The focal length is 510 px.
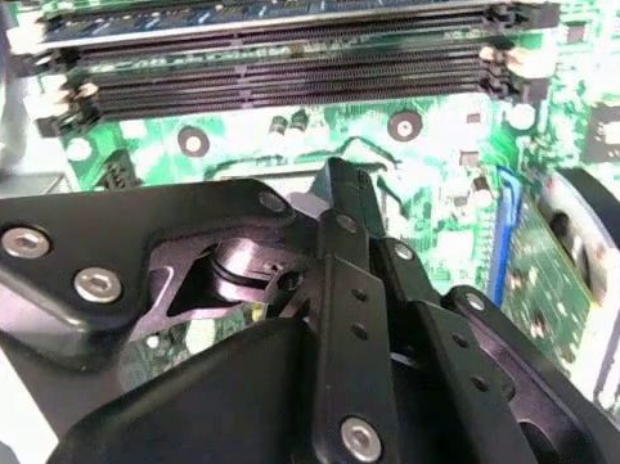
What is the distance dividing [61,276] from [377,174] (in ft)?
0.441

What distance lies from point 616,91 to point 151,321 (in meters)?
0.159

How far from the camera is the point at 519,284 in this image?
0.177 m

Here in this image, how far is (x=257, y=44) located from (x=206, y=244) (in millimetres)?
85

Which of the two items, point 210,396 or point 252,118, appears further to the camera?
point 252,118

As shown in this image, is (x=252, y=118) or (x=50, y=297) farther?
(x=252, y=118)

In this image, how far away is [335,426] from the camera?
0.064 m

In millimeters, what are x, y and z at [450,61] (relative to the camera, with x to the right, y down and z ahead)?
(44, -53, 157)

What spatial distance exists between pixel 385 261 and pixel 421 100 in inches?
2.87

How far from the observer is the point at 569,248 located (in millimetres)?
145

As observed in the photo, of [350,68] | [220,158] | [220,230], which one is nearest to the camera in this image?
[220,230]

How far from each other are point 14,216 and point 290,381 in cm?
4.8

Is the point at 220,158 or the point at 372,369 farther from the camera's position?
the point at 220,158

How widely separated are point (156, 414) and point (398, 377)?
0.145ft

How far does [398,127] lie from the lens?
176mm

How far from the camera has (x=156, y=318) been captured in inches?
3.81

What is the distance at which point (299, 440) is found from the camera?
6.5 centimetres

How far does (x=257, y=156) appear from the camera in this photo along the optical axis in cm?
18.6

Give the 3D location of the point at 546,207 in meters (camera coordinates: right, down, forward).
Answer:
(0.075, -0.008, 0.162)

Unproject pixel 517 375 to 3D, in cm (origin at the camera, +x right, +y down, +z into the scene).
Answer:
(4.3, 3.0, 10.6)

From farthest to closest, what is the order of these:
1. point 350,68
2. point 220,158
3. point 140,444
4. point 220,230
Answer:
point 220,158 → point 350,68 → point 220,230 → point 140,444

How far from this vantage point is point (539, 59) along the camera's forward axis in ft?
0.471

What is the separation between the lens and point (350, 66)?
0.162 meters
